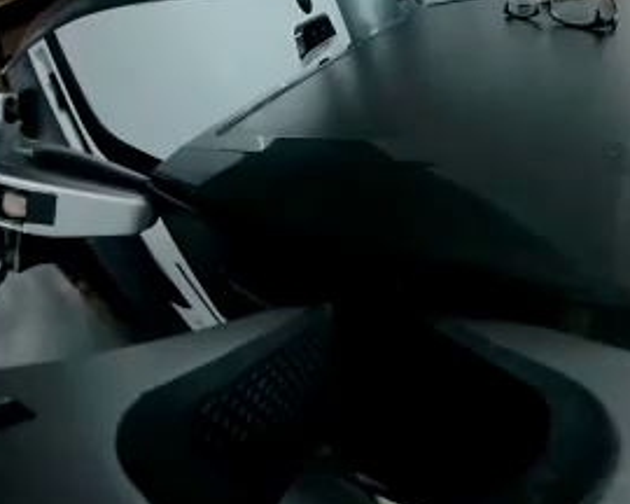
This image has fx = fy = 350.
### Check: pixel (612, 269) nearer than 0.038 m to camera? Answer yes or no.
no

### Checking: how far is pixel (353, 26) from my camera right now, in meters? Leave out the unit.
0.858

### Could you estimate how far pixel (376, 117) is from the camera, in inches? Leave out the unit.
6.2

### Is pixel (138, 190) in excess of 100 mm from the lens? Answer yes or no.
yes

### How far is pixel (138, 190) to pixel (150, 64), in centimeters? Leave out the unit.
27.8

